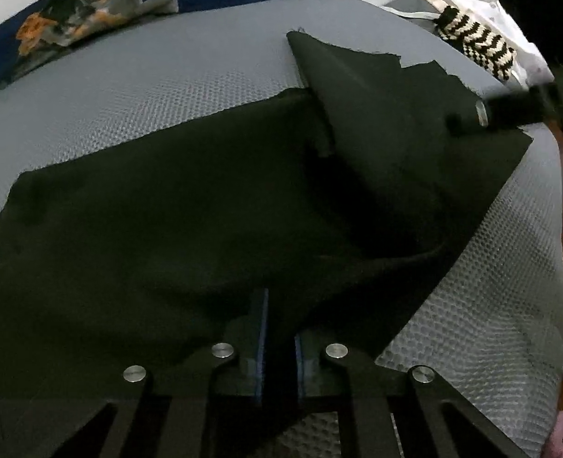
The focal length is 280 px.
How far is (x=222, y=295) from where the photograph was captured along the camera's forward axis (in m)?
0.14

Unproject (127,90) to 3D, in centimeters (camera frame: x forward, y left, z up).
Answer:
(23.6, 15.8, 14.0)

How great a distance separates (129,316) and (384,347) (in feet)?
0.43

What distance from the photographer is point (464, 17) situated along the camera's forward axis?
54.9 cm

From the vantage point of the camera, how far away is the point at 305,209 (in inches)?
6.64

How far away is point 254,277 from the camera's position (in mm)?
143

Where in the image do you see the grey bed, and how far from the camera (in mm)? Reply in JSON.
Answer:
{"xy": [184, 70], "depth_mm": 259}

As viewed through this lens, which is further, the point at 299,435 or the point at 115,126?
the point at 115,126

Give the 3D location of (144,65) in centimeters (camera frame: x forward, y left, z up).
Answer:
(26.5, 16.0, 19.0)

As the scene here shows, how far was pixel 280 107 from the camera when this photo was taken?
0.20m

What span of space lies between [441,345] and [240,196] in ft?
0.49

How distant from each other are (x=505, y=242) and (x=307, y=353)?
208mm

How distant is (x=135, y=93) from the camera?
23.3 centimetres

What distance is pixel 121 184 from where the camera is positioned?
0.527 feet

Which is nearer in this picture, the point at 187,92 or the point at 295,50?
the point at 187,92

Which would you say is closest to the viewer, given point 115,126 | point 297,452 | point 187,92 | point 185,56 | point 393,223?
point 297,452

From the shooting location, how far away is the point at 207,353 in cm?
7.4

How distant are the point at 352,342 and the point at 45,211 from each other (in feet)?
0.67
